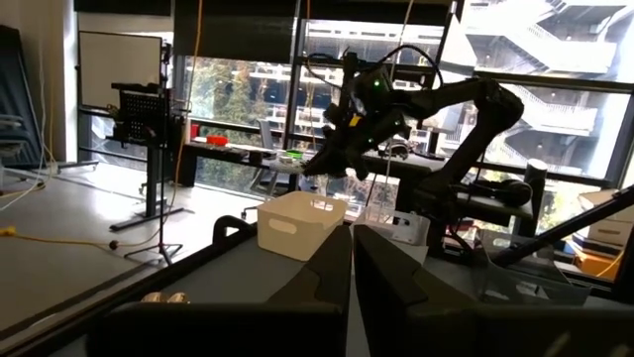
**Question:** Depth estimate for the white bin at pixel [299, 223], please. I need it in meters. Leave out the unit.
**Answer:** 0.6

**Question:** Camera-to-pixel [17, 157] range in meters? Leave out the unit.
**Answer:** 3.5

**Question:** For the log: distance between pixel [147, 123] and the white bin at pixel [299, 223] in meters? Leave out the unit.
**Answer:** 2.1

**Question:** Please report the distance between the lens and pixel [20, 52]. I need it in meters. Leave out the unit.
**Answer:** 3.8

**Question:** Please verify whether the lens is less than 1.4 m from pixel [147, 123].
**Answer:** no

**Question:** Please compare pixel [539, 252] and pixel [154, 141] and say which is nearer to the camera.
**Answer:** pixel [539, 252]

